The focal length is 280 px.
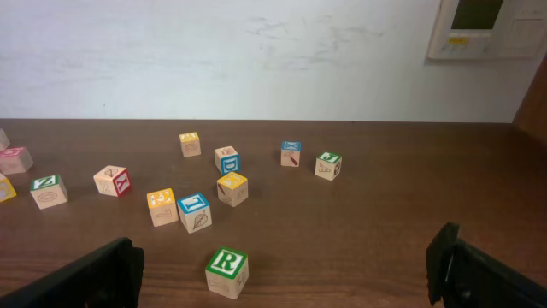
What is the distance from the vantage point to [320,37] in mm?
542

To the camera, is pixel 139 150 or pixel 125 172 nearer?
pixel 125 172

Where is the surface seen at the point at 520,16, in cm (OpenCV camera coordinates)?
(47.2, -25.9, 52.3)

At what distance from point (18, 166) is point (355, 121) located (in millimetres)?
629

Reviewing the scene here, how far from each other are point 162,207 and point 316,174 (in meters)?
0.231

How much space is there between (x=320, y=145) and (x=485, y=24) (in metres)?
0.393

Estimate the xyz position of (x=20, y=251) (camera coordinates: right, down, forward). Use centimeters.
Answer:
(-27.6, 10.8, 30.4)

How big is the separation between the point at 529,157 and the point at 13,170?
87.7 cm

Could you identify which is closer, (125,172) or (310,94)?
(125,172)

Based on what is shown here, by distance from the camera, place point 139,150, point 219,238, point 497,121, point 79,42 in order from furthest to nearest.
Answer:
1. point 497,121
2. point 79,42
3. point 139,150
4. point 219,238

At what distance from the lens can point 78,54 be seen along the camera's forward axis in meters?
0.552

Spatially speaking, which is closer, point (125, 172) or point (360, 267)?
point (360, 267)

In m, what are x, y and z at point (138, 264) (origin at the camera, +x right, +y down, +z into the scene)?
(-0.044, 0.037, 0.092)

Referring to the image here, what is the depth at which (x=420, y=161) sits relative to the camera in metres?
0.482

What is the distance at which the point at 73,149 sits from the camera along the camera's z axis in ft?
1.654

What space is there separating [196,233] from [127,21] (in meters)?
0.437

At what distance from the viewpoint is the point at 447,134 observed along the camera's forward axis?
0.578m

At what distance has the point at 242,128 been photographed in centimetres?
58.8

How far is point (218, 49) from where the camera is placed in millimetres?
551

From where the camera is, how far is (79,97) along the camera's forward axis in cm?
59.8

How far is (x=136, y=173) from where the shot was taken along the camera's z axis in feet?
1.436

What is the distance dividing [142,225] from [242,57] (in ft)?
1.220

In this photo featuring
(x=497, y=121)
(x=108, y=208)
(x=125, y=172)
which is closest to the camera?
(x=108, y=208)
